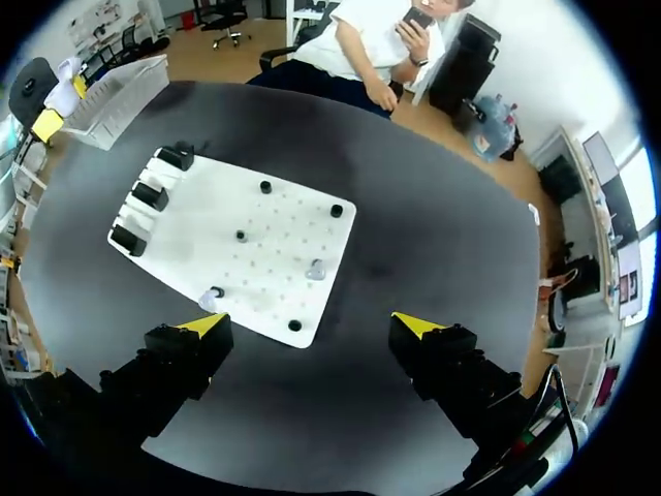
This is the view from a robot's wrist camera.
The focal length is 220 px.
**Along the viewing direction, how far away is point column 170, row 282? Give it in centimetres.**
The camera is 19.3 cm from point column 170, row 282.

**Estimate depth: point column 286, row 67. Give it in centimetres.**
Roughly 63.9 cm from the viewpoint.

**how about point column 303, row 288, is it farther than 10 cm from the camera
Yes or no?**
Yes.

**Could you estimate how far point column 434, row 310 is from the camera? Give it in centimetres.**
About 21.4 cm from the camera.

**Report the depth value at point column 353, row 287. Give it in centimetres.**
Roughly 21.5 cm.

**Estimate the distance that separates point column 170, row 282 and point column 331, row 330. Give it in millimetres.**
The distance is about 175 mm.

